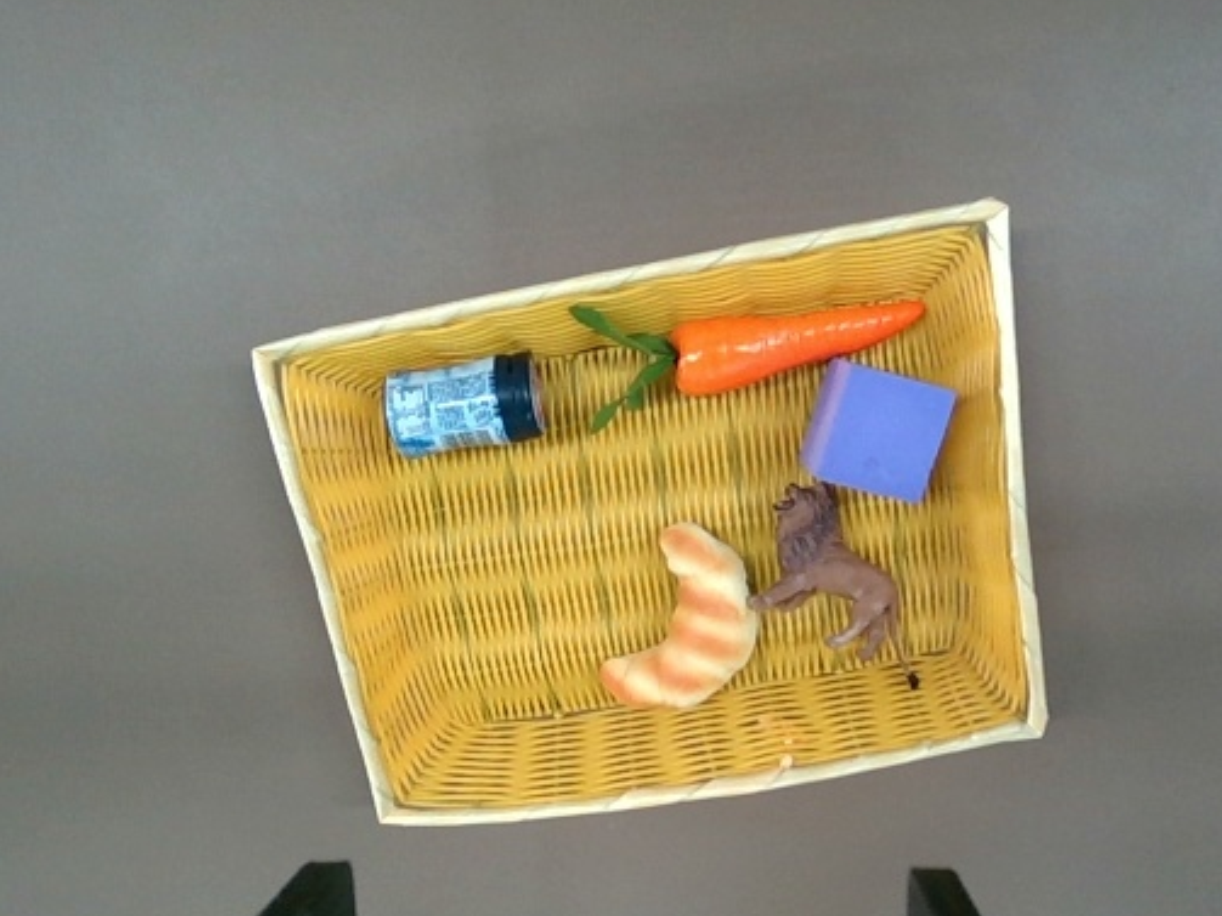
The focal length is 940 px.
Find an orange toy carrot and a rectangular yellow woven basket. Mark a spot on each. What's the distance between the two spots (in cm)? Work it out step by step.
Orange toy carrot: pixel (795, 341), depth ≈ 50.9 cm
Rectangular yellow woven basket: pixel (336, 547), depth ≈ 51.9 cm
Offset in the image plane ≈ 27.7 cm
Depth offset = 51.9 - 50.9 = 1.0 cm
Distance = √(offset in the image plane² + depth offset²) = √(27.7² + 1.0²) = 27.7 cm
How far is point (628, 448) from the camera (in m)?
0.551
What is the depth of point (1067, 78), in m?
0.510
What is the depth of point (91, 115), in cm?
51.4
